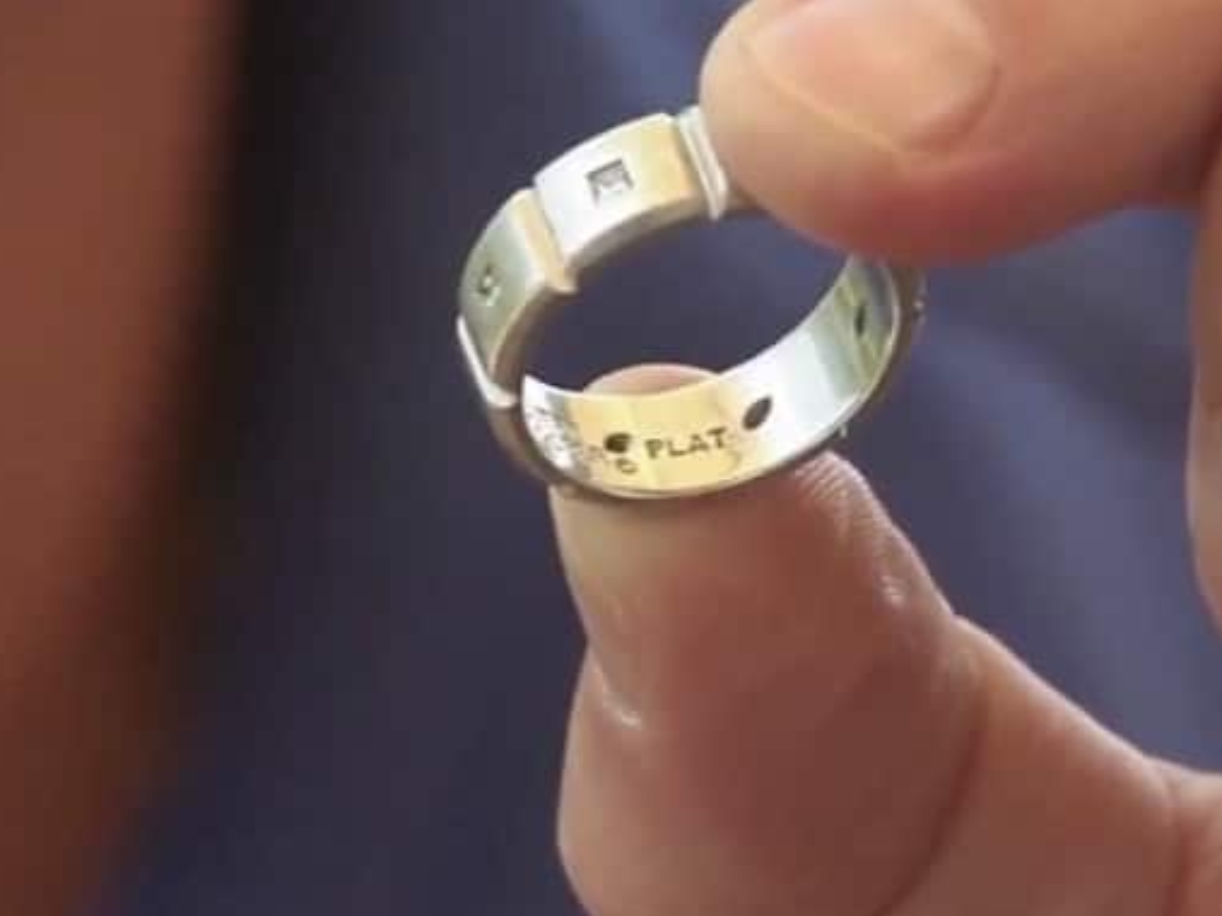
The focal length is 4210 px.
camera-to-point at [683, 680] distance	21 centimeters.
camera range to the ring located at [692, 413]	21 centimeters.
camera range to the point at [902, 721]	22 centimeters.
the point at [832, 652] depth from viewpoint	22 centimeters.
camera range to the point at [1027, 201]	20 centimeters.
